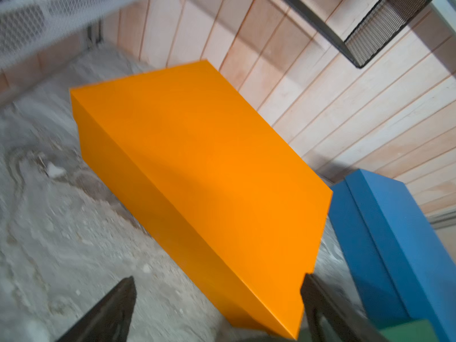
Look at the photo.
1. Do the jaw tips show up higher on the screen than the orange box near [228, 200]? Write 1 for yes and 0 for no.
0
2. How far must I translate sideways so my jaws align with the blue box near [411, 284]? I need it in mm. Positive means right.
+343
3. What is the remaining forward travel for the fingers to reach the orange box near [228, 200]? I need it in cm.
12.4
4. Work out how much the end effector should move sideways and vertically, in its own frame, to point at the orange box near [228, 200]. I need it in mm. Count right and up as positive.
[+10, -38]
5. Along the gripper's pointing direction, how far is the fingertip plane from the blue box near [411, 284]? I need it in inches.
6.3
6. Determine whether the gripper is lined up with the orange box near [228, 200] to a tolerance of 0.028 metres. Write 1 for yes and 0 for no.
0
